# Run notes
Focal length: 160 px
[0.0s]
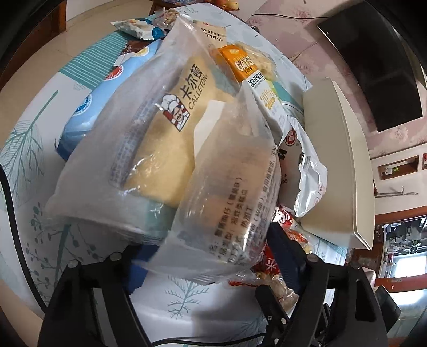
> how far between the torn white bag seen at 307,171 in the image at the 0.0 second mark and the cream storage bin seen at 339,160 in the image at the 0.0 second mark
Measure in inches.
roughly 3.6 in
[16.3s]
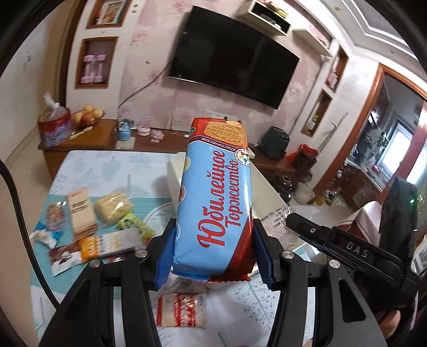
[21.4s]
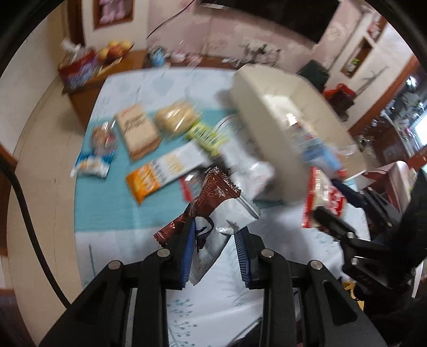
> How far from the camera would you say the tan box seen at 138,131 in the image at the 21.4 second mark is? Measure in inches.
That's 10.4 in.
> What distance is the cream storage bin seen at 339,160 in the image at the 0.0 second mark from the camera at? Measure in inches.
The depth is 6.7 in.
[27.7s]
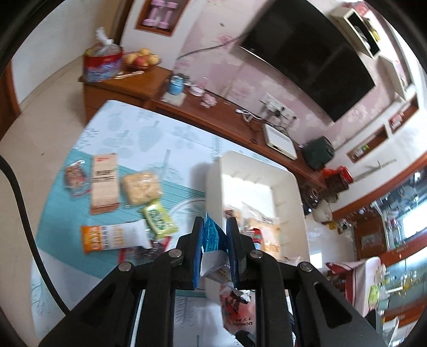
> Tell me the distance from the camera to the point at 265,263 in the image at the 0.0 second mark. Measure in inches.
I'd say 5.2 in.
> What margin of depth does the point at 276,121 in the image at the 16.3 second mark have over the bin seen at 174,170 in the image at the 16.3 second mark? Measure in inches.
By about 50.8 in.
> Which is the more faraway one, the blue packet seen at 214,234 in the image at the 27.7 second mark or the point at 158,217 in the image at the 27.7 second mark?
It's the point at 158,217 in the image at the 27.7 second mark.
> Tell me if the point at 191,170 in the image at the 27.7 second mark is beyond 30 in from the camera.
No
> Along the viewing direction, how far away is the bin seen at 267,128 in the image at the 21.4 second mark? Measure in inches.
About 10.4 in from the camera.
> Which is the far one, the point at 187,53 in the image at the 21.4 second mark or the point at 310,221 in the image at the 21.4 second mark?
The point at 187,53 in the image at the 21.4 second mark is further away.
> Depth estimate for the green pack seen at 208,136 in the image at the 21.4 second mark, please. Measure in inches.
Somewhere near 11.1 in.
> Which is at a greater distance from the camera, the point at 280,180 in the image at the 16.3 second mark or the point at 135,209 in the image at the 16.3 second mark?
Looks like the point at 280,180 in the image at the 16.3 second mark.
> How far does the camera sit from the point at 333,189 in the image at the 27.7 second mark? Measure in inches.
Looks like 57.0 in.
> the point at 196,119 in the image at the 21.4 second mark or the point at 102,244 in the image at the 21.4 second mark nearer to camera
Closer: the point at 102,244 in the image at the 21.4 second mark
